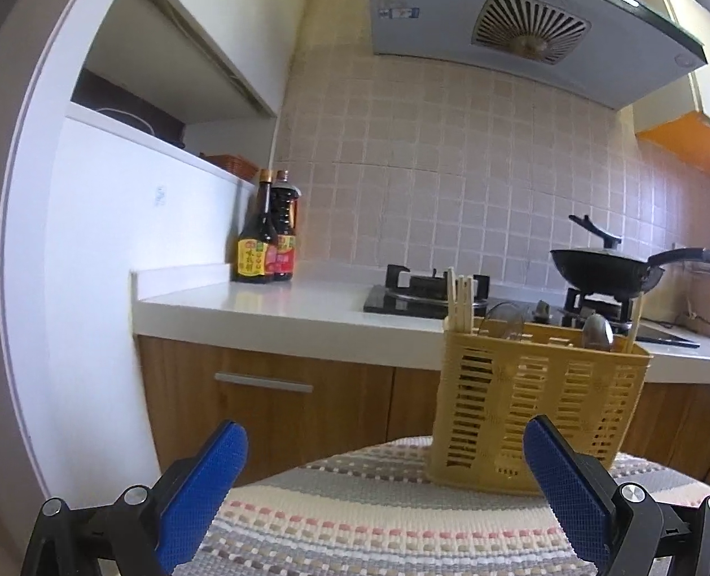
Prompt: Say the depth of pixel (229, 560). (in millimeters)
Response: 168 millimeters.

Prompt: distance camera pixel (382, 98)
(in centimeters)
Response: 94.0 centimeters.

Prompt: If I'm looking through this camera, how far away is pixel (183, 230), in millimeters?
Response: 572 millimeters.

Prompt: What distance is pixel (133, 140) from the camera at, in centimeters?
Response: 39.0 centimeters.

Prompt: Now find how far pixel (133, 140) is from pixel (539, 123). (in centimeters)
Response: 106.7 centimeters.

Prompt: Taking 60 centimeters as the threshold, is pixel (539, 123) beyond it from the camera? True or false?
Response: True.

